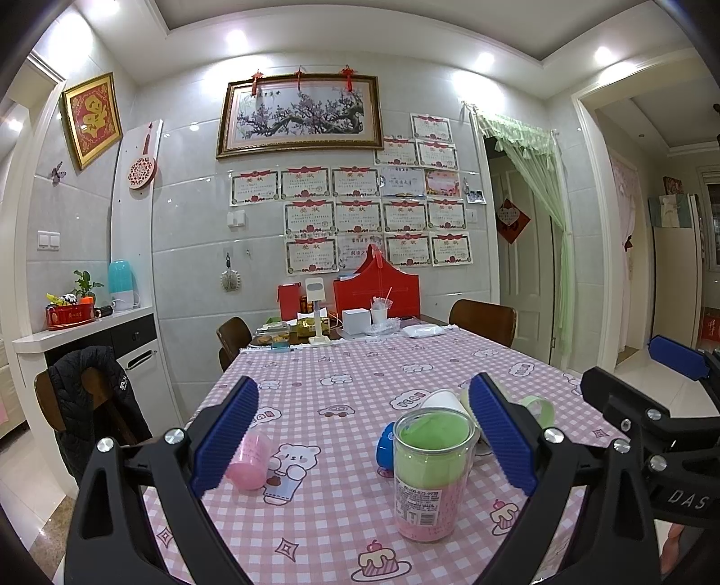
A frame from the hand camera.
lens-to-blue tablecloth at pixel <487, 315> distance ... Not in view
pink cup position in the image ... <249, 459>
